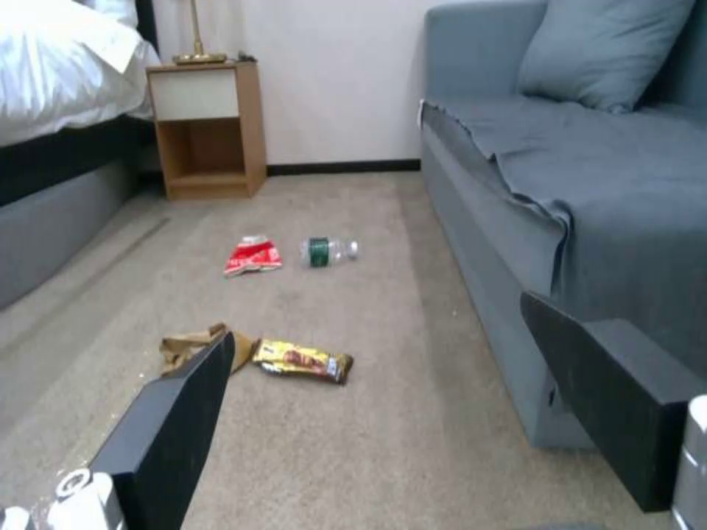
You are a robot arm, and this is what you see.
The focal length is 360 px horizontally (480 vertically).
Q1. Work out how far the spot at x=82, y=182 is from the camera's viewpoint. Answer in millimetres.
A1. Roughly 1264 mm.

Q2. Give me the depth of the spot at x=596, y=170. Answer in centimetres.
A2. 53.4 cm from the camera.

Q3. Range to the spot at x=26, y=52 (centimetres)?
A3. The spot at x=26, y=52 sits about 100.8 cm away.

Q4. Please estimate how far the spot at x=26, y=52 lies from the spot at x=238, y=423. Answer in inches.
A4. Close to 41.2 in.

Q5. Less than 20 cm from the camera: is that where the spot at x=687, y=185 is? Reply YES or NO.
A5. NO.

